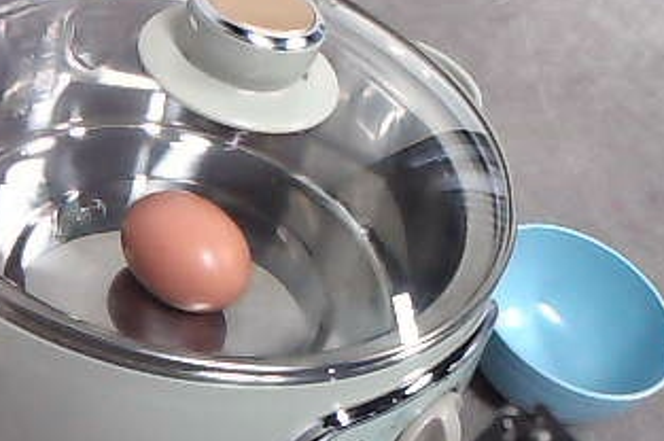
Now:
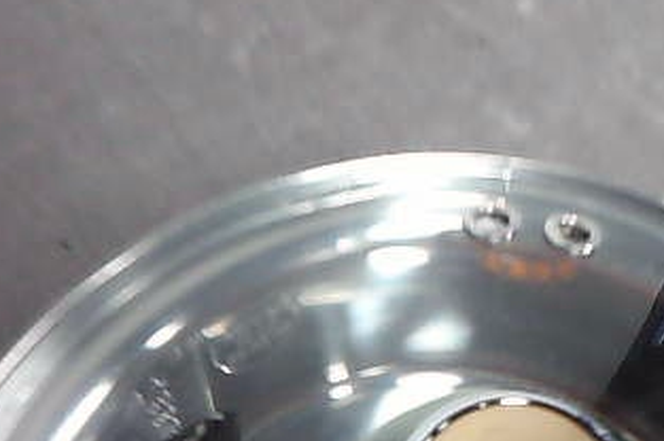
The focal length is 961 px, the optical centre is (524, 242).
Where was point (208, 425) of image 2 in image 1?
on the gripper
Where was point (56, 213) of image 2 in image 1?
out of view
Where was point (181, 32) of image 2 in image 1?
out of view
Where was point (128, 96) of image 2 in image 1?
out of view
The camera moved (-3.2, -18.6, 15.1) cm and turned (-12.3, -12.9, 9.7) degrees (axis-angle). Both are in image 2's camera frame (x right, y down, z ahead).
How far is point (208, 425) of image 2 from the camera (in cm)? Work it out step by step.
Match in image 1: it moves with the camera, so can't triangulate
Estimated depth ≈ 12.4 cm
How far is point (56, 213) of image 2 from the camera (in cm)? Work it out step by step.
Match in image 1: out of view, so can't triangulate
Estimated depth ≈ 41.6 cm
